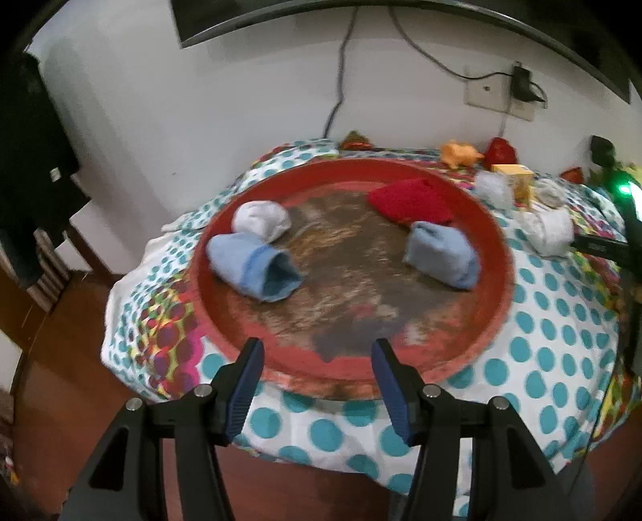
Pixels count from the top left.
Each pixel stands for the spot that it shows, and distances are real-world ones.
Between the spot at pixel (312, 91) and the spot at pixel (453, 87), the distance is 10.7 in.
The photo places the spot at pixel (277, 79) at a depth of 14.4 in.
Relative to the camera, the spot at pixel (370, 435) sits at a depth of 5.4 in.
In terms of distance to the camera, between the spot at pixel (312, 91) and the spot at pixel (417, 301) the larger belongs to the spot at pixel (312, 91).
The front-to-back separation from the spot at pixel (167, 384) back to the spot at pixel (282, 228) is 3.6 in.
Measured from the camera, the spot at pixel (453, 87) is 11.9 in away.
